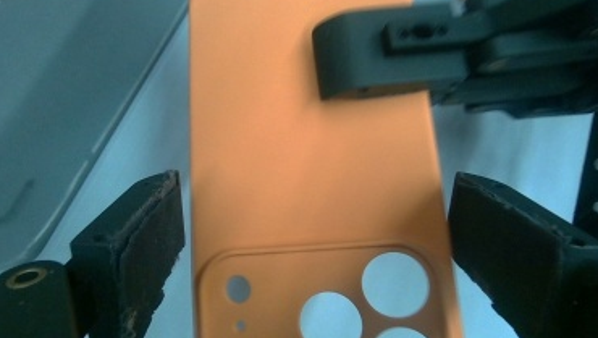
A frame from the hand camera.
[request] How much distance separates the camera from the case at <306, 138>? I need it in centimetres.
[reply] The case at <306, 138> sits about 10.4 cm away.
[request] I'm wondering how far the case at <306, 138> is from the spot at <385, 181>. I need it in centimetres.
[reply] Roughly 2.6 cm in a straight line.
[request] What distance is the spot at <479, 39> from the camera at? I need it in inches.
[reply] Its depth is about 3.7 in.
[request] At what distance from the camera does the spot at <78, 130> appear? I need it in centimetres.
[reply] It's about 15.3 cm away.
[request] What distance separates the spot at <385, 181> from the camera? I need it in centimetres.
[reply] I'd say 9.5 cm.
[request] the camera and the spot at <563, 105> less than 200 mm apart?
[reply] Yep
